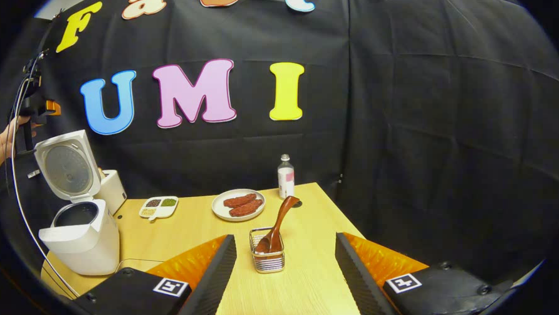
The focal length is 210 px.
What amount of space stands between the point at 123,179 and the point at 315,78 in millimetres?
1132

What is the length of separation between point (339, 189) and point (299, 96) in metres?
0.668

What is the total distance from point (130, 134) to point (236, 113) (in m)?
0.528

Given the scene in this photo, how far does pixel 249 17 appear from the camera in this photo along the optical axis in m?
0.729

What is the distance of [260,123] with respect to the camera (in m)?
0.917

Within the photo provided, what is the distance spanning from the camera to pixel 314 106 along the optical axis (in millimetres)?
973

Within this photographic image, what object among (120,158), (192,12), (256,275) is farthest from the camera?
(120,158)

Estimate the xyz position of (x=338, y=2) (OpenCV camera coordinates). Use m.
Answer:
(0.354, -1.058, 0.828)

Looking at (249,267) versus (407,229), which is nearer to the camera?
(249,267)

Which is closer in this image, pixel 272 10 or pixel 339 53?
pixel 272 10

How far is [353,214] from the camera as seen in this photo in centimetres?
108.1

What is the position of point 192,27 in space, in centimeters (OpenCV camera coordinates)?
(-40.0, -65.3, 66.4)

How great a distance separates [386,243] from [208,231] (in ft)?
2.877

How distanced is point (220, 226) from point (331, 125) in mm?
773

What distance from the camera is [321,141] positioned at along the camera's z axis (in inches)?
41.10

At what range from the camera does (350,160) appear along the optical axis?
1.073m

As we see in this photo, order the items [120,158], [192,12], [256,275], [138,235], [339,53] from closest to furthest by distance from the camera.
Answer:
[256,275] → [138,235] → [192,12] → [120,158] → [339,53]

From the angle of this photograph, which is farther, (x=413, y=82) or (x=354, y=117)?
(x=354, y=117)

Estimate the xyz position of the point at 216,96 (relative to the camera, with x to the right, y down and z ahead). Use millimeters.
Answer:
(-277, -297, 817)

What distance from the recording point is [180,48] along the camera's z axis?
2.250 feet

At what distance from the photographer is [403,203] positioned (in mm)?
787

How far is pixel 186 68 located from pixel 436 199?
1.243 metres

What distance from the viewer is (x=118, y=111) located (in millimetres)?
675
